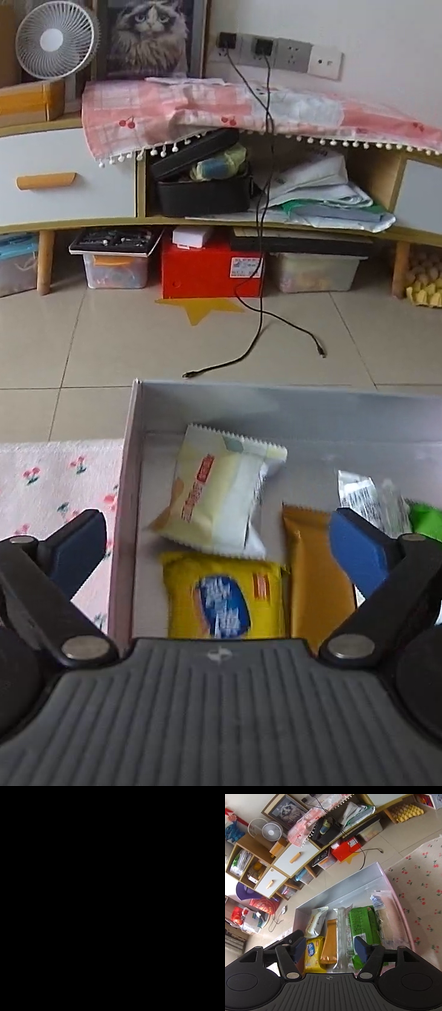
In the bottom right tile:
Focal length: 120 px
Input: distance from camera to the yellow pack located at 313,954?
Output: 25.0 centimeters
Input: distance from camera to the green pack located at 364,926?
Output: 18.7 centimeters
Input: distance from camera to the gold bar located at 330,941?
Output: 24.6 centimeters
